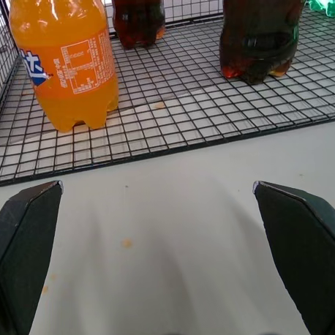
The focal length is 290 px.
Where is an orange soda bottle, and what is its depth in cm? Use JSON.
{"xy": [67, 64], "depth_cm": 19.3}
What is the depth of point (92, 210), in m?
0.17
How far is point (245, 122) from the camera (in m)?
0.21
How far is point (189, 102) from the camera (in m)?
0.24
